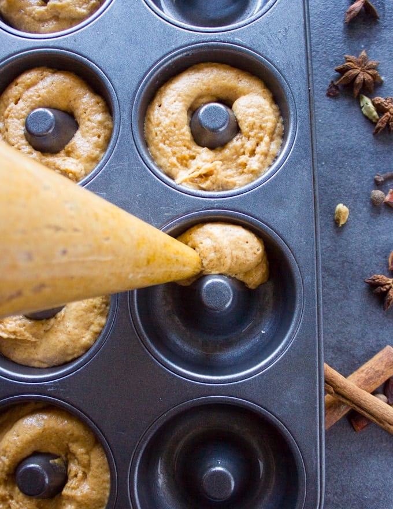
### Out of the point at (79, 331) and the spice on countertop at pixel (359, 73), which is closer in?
the point at (79, 331)

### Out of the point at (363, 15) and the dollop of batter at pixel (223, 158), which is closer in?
the dollop of batter at pixel (223, 158)

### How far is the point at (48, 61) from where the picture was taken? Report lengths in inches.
14 inches

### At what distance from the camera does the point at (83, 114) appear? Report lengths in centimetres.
36 centimetres

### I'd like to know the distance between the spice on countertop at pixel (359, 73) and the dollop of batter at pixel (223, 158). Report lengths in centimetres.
10 centimetres

